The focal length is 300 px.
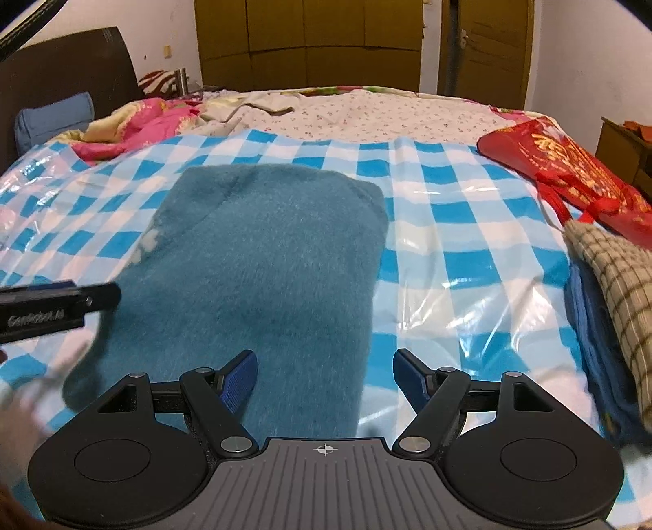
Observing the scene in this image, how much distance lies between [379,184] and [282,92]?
35.21 inches

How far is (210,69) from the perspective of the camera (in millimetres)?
1849

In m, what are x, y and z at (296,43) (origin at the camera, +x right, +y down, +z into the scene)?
(-0.211, -1.698, 1.692)

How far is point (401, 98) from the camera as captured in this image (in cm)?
87.7

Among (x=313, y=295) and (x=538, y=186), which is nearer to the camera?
(x=313, y=295)

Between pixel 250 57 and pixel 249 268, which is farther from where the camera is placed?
pixel 250 57

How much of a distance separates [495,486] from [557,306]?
0.952ft

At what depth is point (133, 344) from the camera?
171mm

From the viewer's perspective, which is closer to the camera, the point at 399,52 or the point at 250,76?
the point at 399,52

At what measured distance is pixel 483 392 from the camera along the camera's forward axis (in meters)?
0.082

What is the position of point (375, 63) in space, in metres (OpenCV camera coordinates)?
(0.354, -1.548, 1.754)

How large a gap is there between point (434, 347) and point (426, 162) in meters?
0.368

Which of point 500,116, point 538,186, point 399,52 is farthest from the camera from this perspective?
point 399,52

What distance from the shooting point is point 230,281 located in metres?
0.194

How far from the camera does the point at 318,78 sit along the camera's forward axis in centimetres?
187.6

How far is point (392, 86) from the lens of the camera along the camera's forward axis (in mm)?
1866

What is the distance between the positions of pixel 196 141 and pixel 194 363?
22.72 inches

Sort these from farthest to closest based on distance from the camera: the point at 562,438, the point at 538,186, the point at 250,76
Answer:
the point at 250,76 → the point at 538,186 → the point at 562,438

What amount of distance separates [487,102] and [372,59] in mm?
1198

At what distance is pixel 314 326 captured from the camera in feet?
0.565

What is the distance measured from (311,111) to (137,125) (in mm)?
561

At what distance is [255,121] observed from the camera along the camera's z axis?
2.274ft

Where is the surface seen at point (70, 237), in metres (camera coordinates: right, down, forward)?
(-0.425, -0.071, 0.370)
